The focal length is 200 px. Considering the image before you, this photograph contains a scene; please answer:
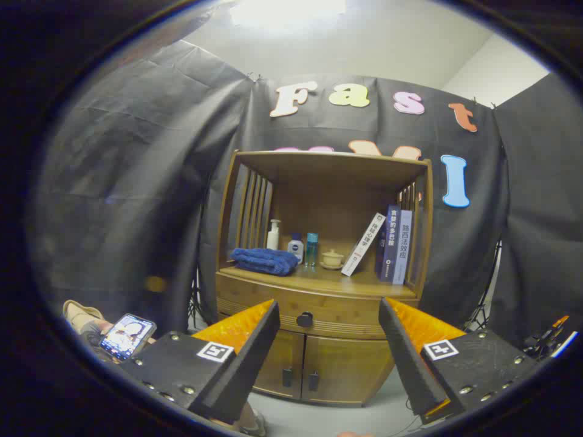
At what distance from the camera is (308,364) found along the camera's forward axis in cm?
42.8

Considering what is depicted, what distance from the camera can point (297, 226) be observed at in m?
0.84

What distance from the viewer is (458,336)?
5.2cm

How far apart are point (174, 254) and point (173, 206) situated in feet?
0.85

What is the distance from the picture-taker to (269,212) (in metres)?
0.84

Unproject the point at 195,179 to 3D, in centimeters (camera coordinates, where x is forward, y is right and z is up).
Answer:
(88.1, -47.8, 21.5)

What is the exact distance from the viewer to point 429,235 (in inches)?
14.75

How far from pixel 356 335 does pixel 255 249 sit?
0.42m

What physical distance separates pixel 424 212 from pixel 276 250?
1.562ft

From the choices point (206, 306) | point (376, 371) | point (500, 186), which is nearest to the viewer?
point (376, 371)

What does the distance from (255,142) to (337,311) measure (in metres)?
1.00

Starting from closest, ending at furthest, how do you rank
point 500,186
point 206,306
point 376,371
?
point 376,371 < point 500,186 < point 206,306

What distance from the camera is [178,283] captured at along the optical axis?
2.698ft

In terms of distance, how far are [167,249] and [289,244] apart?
58.4 centimetres

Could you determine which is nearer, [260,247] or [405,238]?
[405,238]

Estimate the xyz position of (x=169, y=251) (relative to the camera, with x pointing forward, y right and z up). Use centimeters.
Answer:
(80.0, -58.7, -16.4)

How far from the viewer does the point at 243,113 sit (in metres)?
1.07

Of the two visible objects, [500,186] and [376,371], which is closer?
[376,371]

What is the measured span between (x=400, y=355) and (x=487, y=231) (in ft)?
3.42

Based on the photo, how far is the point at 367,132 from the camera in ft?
2.81

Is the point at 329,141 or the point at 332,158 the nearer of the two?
the point at 332,158

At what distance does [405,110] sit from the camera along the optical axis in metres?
0.82

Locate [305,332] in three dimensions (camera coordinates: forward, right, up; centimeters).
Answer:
(43.4, 2.1, -33.8)
